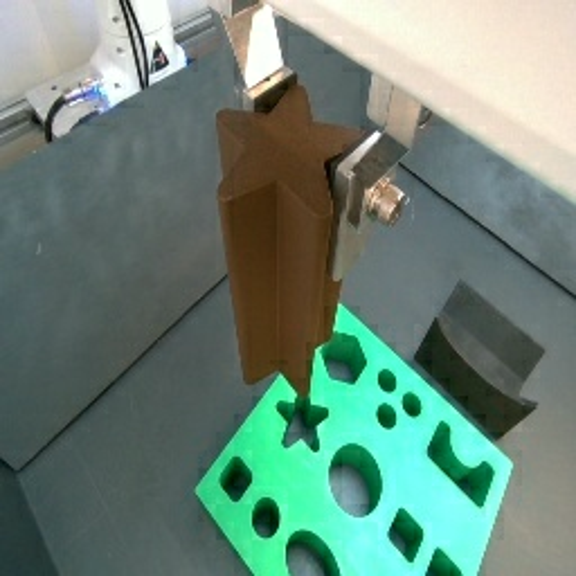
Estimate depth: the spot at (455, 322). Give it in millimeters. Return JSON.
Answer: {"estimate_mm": 490}
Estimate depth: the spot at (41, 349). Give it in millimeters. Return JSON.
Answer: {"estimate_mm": 377}
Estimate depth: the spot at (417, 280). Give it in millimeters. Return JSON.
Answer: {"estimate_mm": 530}
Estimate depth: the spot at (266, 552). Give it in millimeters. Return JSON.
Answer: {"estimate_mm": 314}
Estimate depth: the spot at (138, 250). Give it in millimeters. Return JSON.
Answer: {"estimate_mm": 435}
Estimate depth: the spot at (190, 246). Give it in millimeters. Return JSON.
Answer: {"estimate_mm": 475}
